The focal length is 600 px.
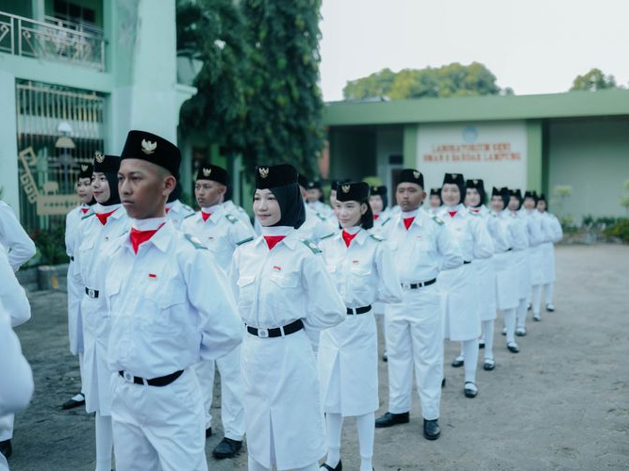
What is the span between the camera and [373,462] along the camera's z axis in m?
4.60

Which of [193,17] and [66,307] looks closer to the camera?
[66,307]

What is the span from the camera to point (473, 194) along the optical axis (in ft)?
25.2

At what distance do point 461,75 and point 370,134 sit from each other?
25402 millimetres

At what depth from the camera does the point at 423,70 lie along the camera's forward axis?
56.7 m

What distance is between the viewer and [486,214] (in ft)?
26.2

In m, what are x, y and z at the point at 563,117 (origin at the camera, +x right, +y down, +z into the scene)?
(10.26, -4.87, 24.60)

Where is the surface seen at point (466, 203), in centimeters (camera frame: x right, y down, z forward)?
(198, -42, 780)

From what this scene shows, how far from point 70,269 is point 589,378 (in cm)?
551

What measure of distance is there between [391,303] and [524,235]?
4576mm

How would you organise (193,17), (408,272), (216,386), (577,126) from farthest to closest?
1. (577,126)
2. (193,17)
3. (216,386)
4. (408,272)

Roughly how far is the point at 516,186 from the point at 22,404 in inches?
1017

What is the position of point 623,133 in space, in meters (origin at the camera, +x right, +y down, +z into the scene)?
(13.70, -4.53, 26.42)

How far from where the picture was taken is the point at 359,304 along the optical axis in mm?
4414

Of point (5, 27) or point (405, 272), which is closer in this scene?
point (405, 272)

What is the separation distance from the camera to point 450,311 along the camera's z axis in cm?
638

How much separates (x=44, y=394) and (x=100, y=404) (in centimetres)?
233

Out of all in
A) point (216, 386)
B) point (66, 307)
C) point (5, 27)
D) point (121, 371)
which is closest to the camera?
point (121, 371)

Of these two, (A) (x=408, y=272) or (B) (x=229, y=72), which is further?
(B) (x=229, y=72)

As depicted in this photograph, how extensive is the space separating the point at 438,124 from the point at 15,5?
17.5m

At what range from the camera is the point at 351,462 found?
4.59 meters

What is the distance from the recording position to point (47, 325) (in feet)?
28.6

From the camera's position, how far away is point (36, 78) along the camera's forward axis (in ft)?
39.6
